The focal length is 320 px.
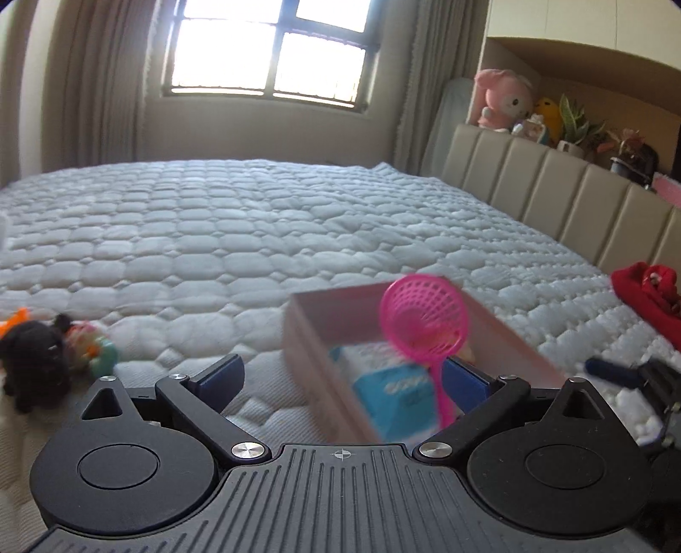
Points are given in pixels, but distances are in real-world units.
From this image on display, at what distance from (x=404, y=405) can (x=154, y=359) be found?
21.9 cm

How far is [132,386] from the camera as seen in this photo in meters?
0.22

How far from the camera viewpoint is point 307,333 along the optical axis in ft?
0.78

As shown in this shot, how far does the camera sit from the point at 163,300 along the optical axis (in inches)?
12.74

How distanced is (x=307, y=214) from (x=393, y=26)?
197.5 centimetres

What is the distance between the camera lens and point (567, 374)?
1.058 ft

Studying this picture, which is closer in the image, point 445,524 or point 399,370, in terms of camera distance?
point 445,524

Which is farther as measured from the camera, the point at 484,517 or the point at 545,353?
the point at 545,353

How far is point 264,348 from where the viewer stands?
29.7 cm

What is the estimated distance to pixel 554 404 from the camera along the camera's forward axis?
0.07 meters

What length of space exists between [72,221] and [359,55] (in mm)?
2111

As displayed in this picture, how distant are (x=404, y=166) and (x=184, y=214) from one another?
1897mm

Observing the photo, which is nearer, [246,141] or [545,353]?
[545,353]

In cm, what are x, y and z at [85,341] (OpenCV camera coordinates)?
(-22.1, 5.2, 20.6)

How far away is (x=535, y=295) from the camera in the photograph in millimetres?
496

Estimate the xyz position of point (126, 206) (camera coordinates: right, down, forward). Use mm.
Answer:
(-452, -158, 547)

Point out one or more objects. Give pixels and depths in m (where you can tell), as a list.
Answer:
- black plush toy (35, 361)
- small colourful toy (93, 350): 0.205 m
- headboard (553, 191): 0.966 m
- red cloth (647, 298)

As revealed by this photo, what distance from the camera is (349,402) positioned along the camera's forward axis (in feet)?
0.61
